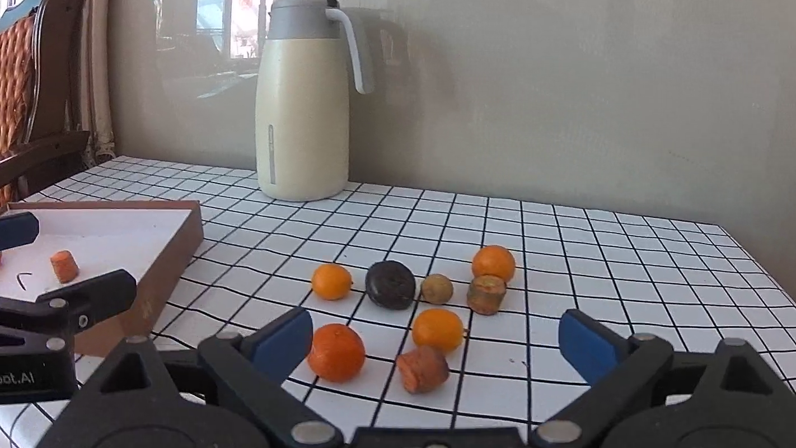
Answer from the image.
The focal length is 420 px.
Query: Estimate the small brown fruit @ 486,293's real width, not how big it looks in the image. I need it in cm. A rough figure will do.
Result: About 3 cm
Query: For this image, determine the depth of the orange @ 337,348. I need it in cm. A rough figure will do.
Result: About 25 cm
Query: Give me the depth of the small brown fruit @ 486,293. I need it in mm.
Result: About 338 mm
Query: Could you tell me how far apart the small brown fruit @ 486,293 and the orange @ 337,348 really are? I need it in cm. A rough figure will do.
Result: About 14 cm
